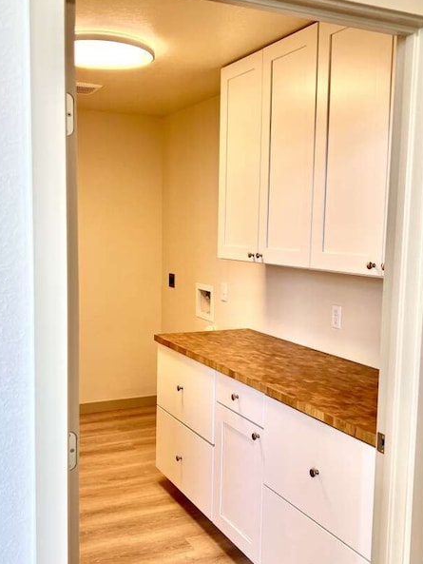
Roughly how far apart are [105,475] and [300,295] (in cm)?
169

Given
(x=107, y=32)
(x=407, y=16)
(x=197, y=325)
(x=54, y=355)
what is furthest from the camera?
(x=197, y=325)

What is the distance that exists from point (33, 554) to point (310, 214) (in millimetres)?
1733

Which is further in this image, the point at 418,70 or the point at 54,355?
the point at 418,70

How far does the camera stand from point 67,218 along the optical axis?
1.09 m

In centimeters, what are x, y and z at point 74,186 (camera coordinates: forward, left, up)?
(114, 29, 20)

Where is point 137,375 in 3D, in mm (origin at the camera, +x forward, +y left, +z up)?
(4690, 637, -799)

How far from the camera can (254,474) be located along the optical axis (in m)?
2.35

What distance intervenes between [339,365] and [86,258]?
8.42ft

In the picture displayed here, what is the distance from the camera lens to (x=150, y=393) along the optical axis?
477 cm

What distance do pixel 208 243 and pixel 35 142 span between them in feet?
9.59

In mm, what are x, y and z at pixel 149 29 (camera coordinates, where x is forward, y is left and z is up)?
(2405, 271, 1103)

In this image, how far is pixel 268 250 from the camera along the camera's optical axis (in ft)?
8.82

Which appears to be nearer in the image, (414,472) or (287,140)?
(414,472)

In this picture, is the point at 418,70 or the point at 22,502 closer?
the point at 22,502

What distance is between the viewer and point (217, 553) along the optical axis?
8.64 feet

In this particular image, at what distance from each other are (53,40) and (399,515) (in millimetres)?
1425

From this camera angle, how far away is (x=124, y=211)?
4.51 m

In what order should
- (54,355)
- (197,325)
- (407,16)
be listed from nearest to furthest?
1. (54,355)
2. (407,16)
3. (197,325)

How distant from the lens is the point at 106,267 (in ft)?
14.8

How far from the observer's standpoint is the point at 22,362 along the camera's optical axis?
1050 millimetres

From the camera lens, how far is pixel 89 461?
142 inches

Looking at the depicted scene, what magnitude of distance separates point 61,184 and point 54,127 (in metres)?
0.11
